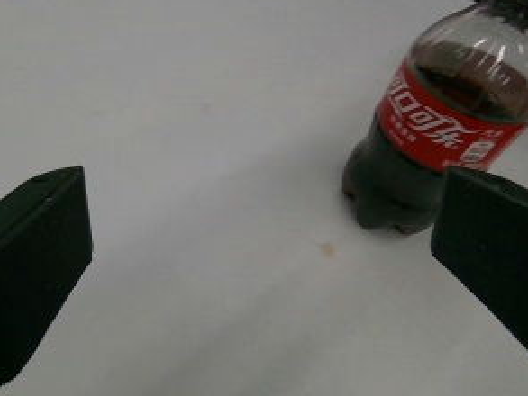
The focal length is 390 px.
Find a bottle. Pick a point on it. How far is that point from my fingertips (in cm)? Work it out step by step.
Where the fingertips would meet: at (271, 202), depth ~ 11.2 cm
Bottle: at (467, 94), depth ~ 16.2 cm
Ahead = object depth - fingertip depth = 16.2 - 11.2 = 5.0 cm
Right of the fingertips ~ 8.7 cm
Down from the fingertips ~ -4.2 cm
Total distance = sqrt(ahead**2 + right**2 + down**2) = sqrt(5.0**2 + 8.7**2 + (-4.2)**2) = 10.9 cm
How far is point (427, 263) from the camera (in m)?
0.225
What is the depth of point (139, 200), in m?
0.225
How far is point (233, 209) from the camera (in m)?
0.230
